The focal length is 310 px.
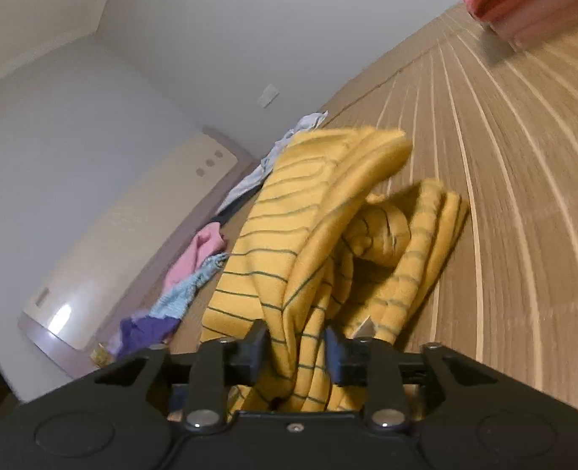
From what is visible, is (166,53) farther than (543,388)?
Yes

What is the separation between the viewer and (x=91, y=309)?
1.30m

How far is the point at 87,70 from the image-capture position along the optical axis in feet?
6.10

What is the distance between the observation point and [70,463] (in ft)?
0.11

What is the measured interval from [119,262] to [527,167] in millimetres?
1709

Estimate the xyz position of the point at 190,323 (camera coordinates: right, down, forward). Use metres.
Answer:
(-0.171, 0.151, 0.509)

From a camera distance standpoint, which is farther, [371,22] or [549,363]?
[371,22]

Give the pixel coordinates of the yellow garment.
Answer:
(297, 238)

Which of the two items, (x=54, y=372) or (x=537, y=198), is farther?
(x=54, y=372)

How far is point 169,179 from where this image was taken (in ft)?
6.20

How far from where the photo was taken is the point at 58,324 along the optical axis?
1.18 metres

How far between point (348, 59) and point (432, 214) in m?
1.73

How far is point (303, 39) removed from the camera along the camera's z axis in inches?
61.60

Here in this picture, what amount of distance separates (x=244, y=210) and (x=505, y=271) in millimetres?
837

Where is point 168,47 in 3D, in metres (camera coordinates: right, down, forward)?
(-0.879, -1.377, 1.880)

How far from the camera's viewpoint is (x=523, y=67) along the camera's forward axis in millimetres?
213

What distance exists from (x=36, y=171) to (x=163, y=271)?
1065 mm

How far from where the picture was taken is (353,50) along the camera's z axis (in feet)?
4.93
